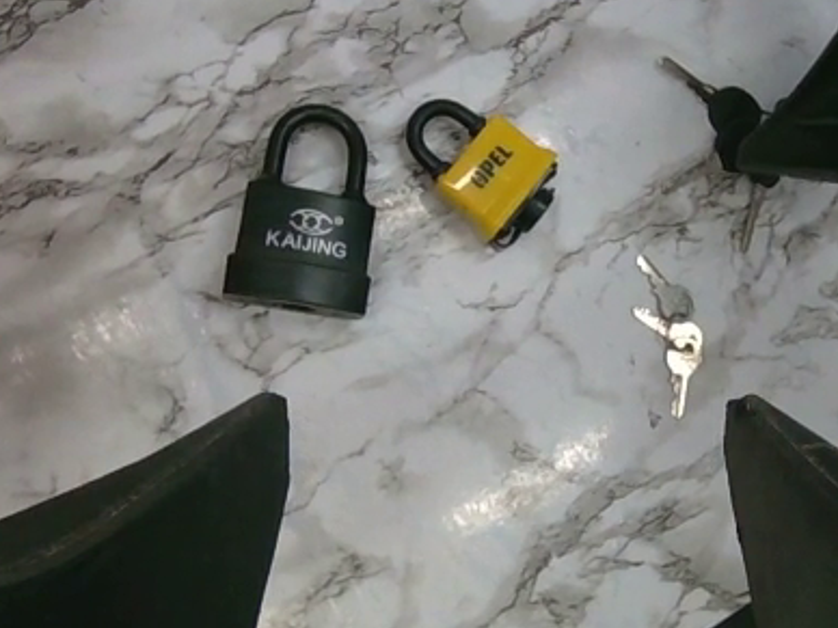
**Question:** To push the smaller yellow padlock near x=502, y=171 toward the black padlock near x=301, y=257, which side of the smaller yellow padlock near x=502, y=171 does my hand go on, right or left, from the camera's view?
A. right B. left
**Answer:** A

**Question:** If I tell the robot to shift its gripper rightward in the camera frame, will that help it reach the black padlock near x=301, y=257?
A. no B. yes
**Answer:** A

